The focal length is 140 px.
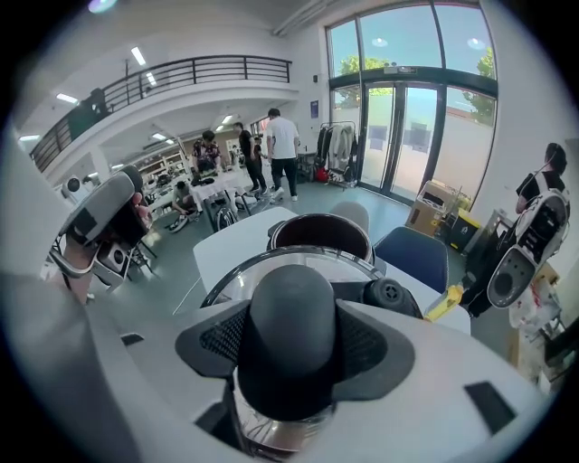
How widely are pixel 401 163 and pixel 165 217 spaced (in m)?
6.768

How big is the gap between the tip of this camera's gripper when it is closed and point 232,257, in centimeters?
67.2

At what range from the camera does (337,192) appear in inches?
143.96

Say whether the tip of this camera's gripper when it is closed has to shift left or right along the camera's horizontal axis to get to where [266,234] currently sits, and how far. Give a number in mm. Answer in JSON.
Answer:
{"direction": "left", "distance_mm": 155}

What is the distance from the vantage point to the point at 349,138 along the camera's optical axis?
118.09 inches

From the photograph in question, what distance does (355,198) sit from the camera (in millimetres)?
3289

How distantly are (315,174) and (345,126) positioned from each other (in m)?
1.814

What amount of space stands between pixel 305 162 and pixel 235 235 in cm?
433.3

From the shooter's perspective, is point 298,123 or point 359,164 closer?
point 359,164

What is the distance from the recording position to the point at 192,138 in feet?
18.578

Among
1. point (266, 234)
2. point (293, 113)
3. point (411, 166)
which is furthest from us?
point (293, 113)

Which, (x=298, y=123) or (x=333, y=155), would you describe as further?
(x=298, y=123)

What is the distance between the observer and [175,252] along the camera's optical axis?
2.129 metres

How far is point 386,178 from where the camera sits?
312.4cm

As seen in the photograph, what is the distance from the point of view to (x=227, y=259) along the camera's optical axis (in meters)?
0.689

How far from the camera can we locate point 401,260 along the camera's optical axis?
2.212 ft

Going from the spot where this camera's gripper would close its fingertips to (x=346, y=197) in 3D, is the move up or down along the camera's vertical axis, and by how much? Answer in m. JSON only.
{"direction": "up", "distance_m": 1.018}

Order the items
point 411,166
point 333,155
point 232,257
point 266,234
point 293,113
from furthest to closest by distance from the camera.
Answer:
point 293,113, point 333,155, point 411,166, point 266,234, point 232,257

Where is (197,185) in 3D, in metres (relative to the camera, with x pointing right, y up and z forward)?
(-1.685, 0.870, 2.070)

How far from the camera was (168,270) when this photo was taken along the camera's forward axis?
1.810 meters

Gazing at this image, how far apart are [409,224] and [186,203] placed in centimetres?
492.1

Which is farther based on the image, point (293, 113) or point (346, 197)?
point (293, 113)

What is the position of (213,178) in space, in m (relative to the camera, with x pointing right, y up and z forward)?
(-1.450, 1.038, 2.218)

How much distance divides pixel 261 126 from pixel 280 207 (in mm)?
7855

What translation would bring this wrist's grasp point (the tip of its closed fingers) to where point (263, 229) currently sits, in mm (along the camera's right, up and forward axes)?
(-182, 89, 780)

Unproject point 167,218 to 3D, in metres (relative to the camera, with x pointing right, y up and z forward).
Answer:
(-3.689, 0.484, 3.204)

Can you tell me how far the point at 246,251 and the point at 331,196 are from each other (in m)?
3.191
